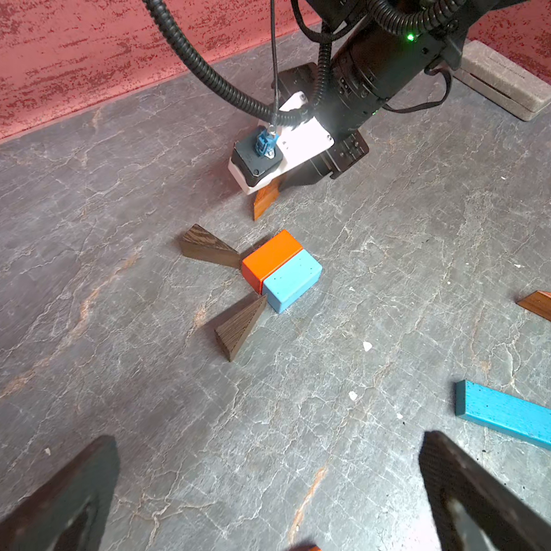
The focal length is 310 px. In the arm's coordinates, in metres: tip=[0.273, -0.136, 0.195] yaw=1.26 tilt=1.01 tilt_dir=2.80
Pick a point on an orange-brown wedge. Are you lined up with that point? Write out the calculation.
Orange-brown wedge: at (265, 200)
Going straight down, the gripper lands at: (257, 463)
Gap right in the image ≈ 0.003 m
Gap up in the image ≈ 0.251 m
Image right, in the arm's axes = (cos(yaw), sin(yaw)) = (cos(1.26), sin(1.26)) = (0.306, 0.952)
Image up, in the arm's axes = (-sin(yaw), cos(yaw)) = (-0.952, 0.306)
Move = gap right × image right + gap up × image up = 0.003 × (0.306, 0.952) + 0.251 × (-0.952, 0.306) = (-0.238, 0.080) m
Target = tip + move = (0.273, -0.136) + (-0.238, 0.080) = (0.035, -0.056) m
Distance to move = √((-0.238)² + 0.080²) = 0.251 m
Lined up (within 0.02 m)? 0.251 ≥ 0.02, so no
